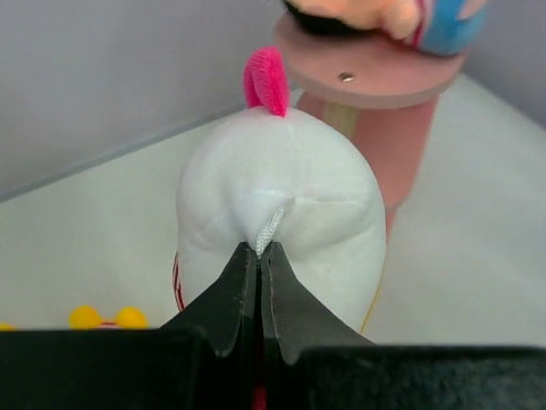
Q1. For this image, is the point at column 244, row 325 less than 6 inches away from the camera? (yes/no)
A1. yes

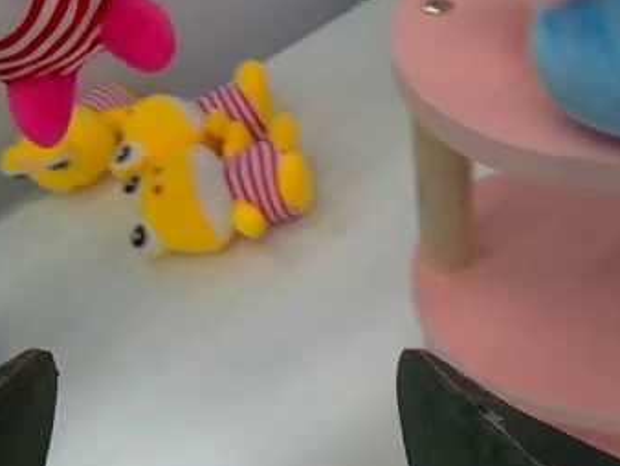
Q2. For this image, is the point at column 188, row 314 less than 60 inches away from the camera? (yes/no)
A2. yes

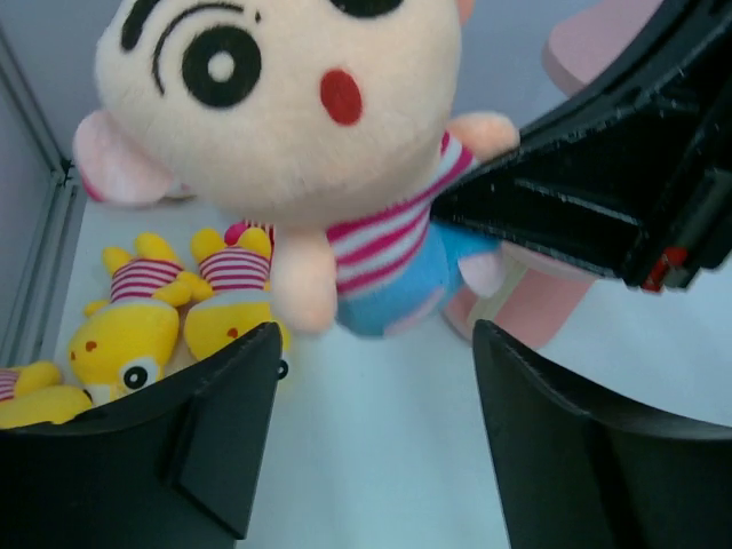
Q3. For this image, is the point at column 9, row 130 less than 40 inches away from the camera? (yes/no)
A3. yes

